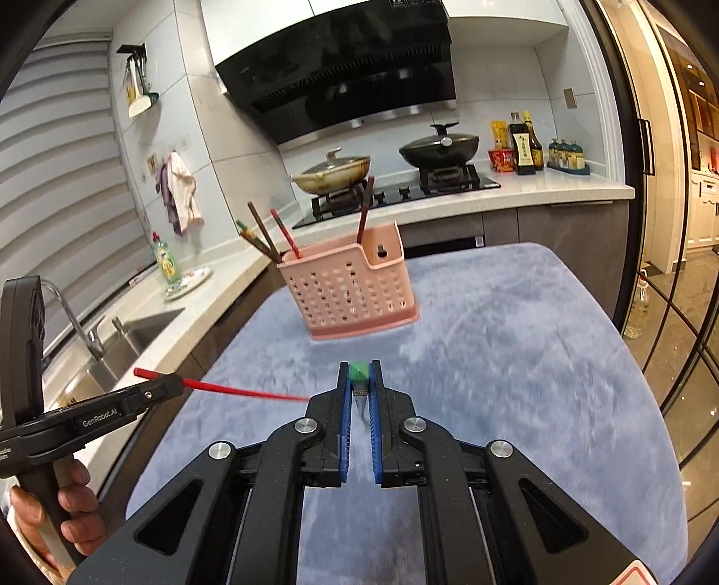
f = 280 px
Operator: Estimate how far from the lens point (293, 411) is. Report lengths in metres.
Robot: ~0.343 metres
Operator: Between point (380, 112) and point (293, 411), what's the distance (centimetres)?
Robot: ~124.9 centimetres
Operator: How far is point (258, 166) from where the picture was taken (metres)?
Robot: ~1.075 metres
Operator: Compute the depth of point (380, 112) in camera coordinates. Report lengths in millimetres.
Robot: ~1057 millimetres
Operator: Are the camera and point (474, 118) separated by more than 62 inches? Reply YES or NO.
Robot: NO
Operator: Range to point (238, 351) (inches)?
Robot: ~20.2 inches
